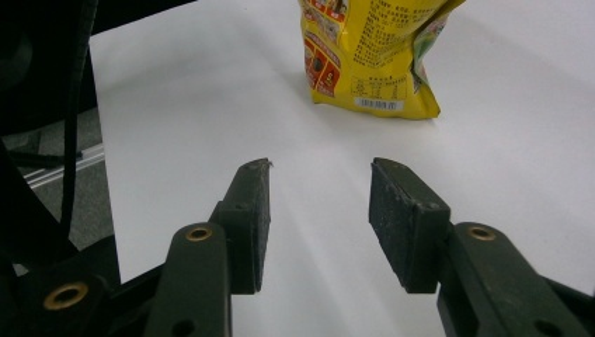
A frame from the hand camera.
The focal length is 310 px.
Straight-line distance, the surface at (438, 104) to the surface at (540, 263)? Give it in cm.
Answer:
12.6
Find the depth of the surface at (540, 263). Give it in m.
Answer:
0.157
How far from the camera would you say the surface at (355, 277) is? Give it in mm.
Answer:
165
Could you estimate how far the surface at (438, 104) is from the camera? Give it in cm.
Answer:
23.3
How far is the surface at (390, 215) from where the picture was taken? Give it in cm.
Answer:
8.9
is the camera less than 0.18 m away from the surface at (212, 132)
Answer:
No
